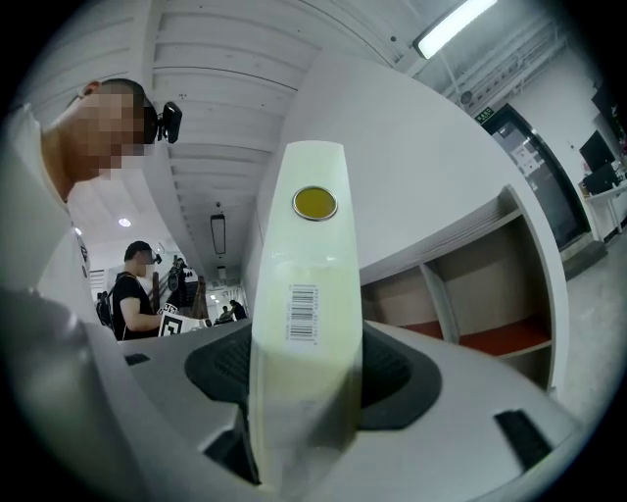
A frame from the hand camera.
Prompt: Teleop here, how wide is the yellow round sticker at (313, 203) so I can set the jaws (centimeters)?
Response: 3.2cm.

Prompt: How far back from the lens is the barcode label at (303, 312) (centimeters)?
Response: 7.7cm.

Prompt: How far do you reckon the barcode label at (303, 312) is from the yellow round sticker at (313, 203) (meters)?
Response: 0.071m.

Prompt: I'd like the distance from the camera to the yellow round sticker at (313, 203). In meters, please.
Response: 0.101m.

